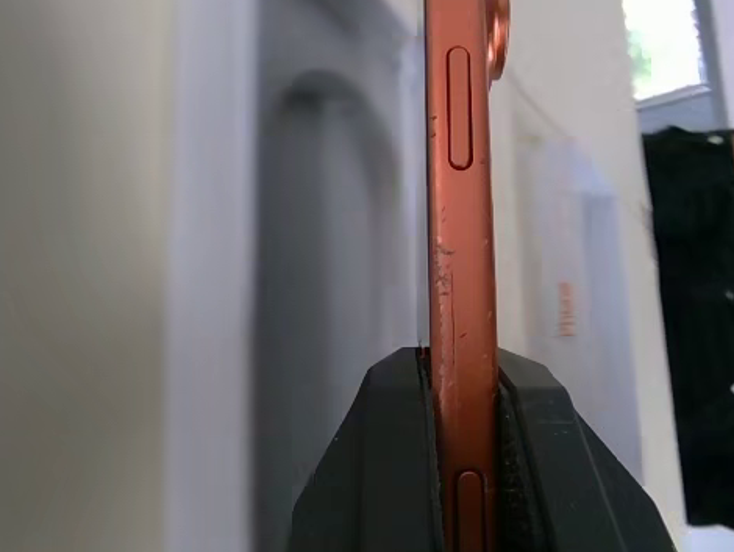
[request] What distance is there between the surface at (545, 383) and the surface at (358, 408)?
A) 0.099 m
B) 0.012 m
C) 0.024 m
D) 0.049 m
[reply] C)
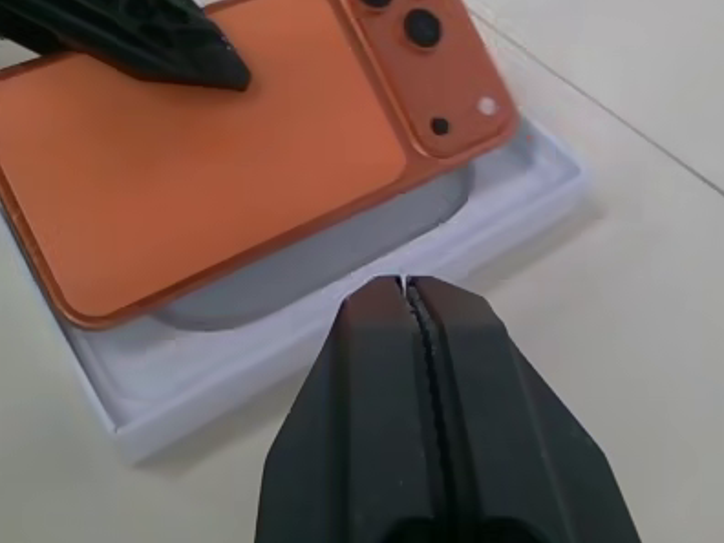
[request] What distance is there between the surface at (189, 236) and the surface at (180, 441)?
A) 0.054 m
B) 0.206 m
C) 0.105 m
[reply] A)
